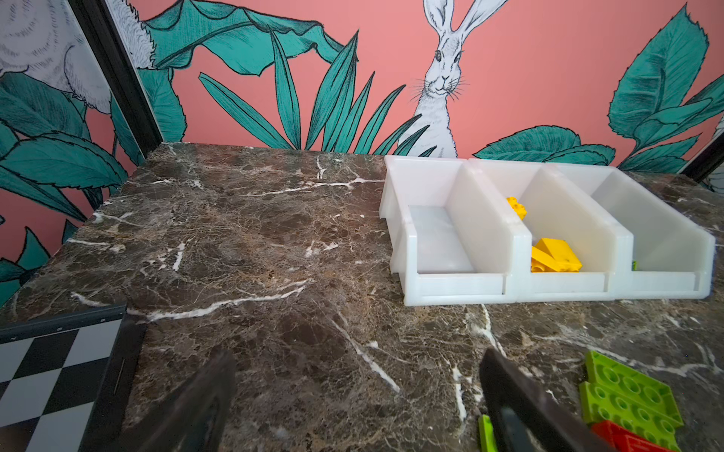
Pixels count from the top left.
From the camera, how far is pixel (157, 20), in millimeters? 384mm
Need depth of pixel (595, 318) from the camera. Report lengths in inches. 11.4in
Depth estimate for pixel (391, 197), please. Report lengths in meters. 0.326m
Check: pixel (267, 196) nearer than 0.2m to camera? no
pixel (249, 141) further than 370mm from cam yes
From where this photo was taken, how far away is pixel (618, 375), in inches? 9.3in
